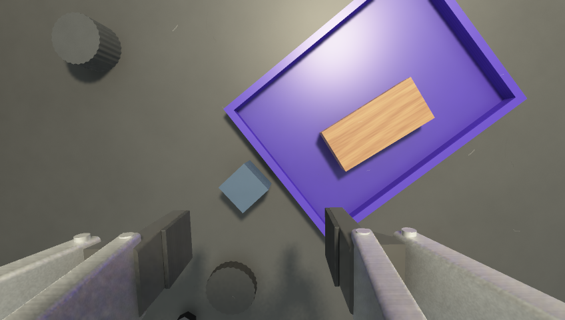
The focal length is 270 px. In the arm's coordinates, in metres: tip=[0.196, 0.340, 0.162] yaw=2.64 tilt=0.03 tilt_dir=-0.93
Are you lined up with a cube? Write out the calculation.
Cube: pixel (245, 186)
Where the gripper would land: (275, 185)
Offset right in the picture: about -0.023 m
Offset up in the picture: about 0.004 m
Picture right, in the arm's axes = (cos(yaw), sin(yaw)) = (cos(2.64), sin(2.64)) = (-0.877, 0.481)
Picture up, in the arm's axes = (-sin(yaw), cos(yaw)) = (-0.481, -0.877)
Move = offset right * picture right + offset up * picture up = -0.023 * (-0.877, 0.481) + 0.004 * (-0.481, -0.877) = (0.018, -0.015) m
New position = tip + move = (0.196, 0.340) + (0.018, -0.015) = (0.214, 0.325) m
Length of the move = sqrt(0.018^2 + (-0.015)^2) = 0.023 m
Lined up (within 0.02 m)? 0.023 >= 0.02, so no
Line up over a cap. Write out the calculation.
Cap: pixel (231, 288)
Where the gripper would land: (275, 185)
Offset right in the picture: about -0.043 m
Offset up in the picture: about -0.093 m
Picture right, in the arm's axes = (cos(yaw), sin(yaw)) = (cos(2.64), sin(2.64)) = (-0.877, 0.481)
Picture up, in the arm's axes = (-sin(yaw), cos(yaw)) = (-0.481, -0.877)
Move = offset right * picture right + offset up * picture up = -0.043 * (-0.877, 0.481) + (-0.093) * (-0.481, -0.877) = (0.082, 0.061) m
New position = tip + move = (0.196, 0.340) + (0.082, 0.061) = (0.278, 0.401) m
Length of the move = sqrt(0.082^2 + 0.061^2) = 0.102 m
Lined up before the move (within 0.02 m)? 0.102 >= 0.02, so no
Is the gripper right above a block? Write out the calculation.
Block: pixel (377, 124)
Where the gripper would land: (275, 185)
Offset right in the picture: about 0.084 m
Offset up in the picture: about 0.053 m
Picture right, in the arm's axes = (cos(yaw), sin(yaw)) = (cos(2.64), sin(2.64)) = (-0.877, 0.481)
Picture up, in the arm's axes = (-sin(yaw), cos(yaw)) = (-0.481, -0.877)
Move = offset right * picture right + offset up * picture up = 0.084 * (-0.877, 0.481) + 0.053 * (-0.481, -0.877) = (-0.099, -0.006) m
New position = tip + move = (0.196, 0.340) + (-0.099, -0.006) = (0.097, 0.334) m
Length of the move = sqrt((-0.099)^2 + (-0.006)^2) = 0.099 m
Lined up (within 0.02 m)? 0.099 >= 0.02, so no
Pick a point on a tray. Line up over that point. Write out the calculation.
Tray: pixel (360, 75)
Where the gripper would land: (275, 185)
Offset right in the picture: about 0.076 m
Offset up in the picture: about 0.096 m
Picture right, in the arm's axes = (cos(yaw), sin(yaw)) = (cos(2.64), sin(2.64)) = (-0.877, 0.481)
Picture up, in the arm's axes = (-sin(yaw), cos(yaw)) = (-0.481, -0.877)
Move = offset right * picture right + offset up * picture up = 0.076 * (-0.877, 0.481) + 0.096 * (-0.481, -0.877) = (-0.113, -0.048) m
New position = tip + move = (0.196, 0.340) + (-0.113, -0.048) = (0.083, 0.292) m
Length of the move = sqrt((-0.113)^2 + (-0.048)^2) = 0.123 m
Lined up before the move (within 0.02 m)? 0.123 >= 0.02, so no
